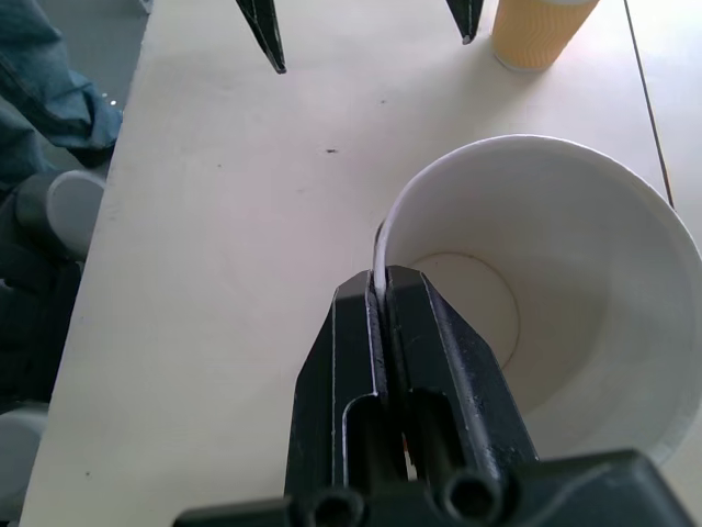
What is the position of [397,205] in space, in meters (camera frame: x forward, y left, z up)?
(0.093, -0.011, 0.012)

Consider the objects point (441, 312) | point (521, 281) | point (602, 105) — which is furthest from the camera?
point (602, 105)

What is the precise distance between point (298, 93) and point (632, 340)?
0.904 ft

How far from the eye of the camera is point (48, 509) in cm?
21.5

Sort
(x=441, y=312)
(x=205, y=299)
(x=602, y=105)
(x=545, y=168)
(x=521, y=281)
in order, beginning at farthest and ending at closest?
1. (x=602, y=105)
2. (x=205, y=299)
3. (x=521, y=281)
4. (x=545, y=168)
5. (x=441, y=312)

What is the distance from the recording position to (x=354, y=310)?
74mm

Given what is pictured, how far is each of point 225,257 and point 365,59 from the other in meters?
0.190

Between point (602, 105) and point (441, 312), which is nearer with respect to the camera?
point (441, 312)

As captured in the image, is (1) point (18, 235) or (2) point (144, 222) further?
(1) point (18, 235)

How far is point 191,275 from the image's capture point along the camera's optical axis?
0.857ft

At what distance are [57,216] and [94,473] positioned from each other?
10.49 inches

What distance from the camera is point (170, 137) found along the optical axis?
29.6 cm

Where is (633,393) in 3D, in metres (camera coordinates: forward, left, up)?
(0.097, -0.065, -0.030)

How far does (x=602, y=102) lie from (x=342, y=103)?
201 millimetres

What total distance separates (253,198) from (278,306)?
7.6 cm

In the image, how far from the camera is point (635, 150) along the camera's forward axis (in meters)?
0.315

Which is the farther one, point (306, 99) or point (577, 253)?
point (306, 99)

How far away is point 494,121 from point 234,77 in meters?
0.195

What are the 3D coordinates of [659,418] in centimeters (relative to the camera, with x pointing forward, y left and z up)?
(8.6, -6.3, -3.1)

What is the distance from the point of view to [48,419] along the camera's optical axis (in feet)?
0.758

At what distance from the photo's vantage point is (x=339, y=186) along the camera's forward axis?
290 mm

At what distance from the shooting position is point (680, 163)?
1.028 feet

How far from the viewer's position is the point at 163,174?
0.286 metres
